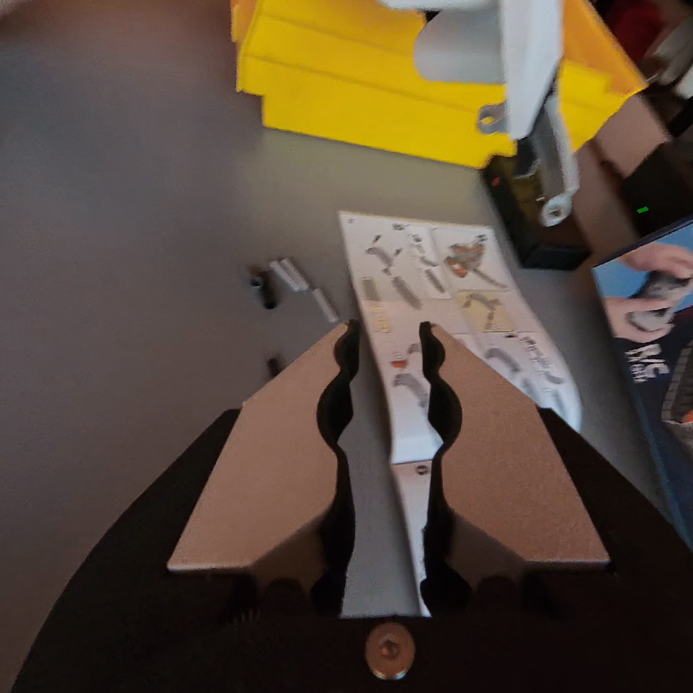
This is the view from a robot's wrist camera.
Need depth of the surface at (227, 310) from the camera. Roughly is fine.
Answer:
approx. 24 centimetres
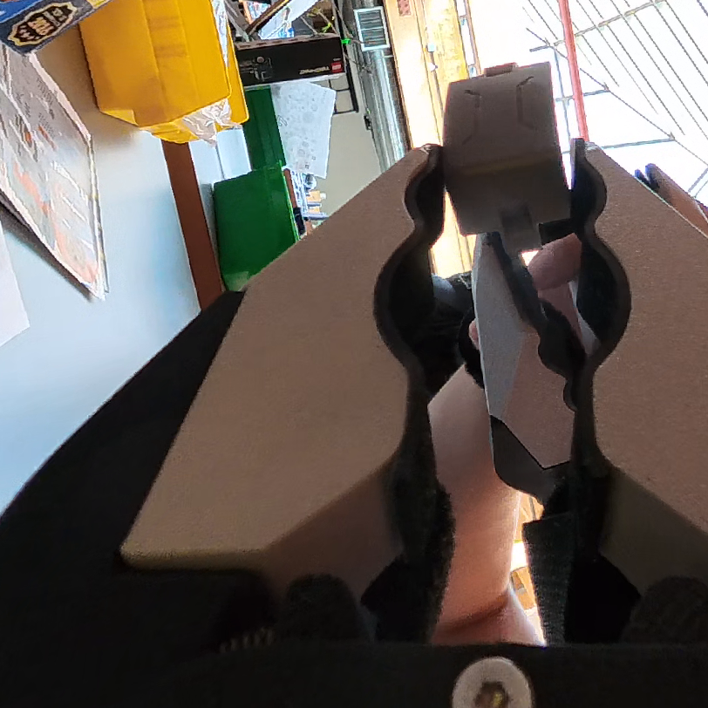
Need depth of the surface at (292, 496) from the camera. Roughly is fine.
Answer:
approx. 8 centimetres
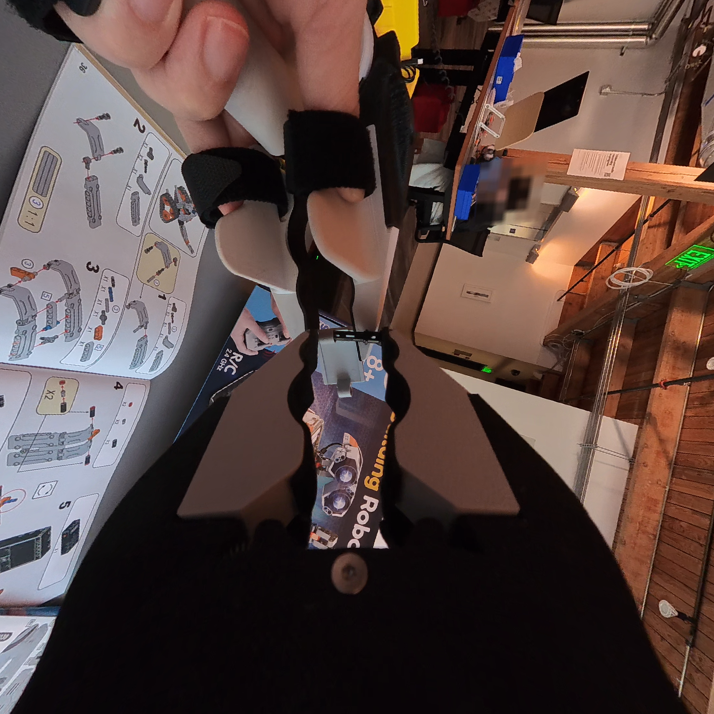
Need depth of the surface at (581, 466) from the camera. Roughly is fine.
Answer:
approx. 389 centimetres
